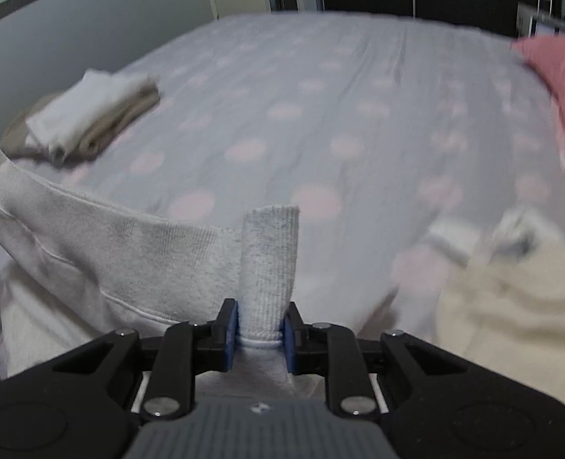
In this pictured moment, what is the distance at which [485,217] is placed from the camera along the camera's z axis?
41.8 centimetres

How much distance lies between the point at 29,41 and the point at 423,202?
6.861 ft

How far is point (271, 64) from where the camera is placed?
88.8 centimetres

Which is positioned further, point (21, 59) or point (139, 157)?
point (21, 59)

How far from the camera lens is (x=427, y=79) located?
742mm

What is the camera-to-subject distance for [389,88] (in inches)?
28.00

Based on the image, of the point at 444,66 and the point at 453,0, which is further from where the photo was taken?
the point at 453,0

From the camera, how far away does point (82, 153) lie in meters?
0.61

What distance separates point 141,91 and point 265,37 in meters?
0.61

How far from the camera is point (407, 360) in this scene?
0.07 metres

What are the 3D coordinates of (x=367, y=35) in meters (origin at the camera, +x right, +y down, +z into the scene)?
(0.322, -0.704, 1.045)

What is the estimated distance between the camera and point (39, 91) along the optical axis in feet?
4.73

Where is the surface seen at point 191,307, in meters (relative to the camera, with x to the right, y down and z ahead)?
(-0.045, 0.039, 0.160)

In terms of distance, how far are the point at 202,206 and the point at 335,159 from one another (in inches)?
8.97

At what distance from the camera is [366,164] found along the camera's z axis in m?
0.52

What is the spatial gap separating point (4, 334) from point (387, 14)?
270.6 centimetres

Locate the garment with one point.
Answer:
[110,251]

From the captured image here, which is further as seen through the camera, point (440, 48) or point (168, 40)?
point (168, 40)
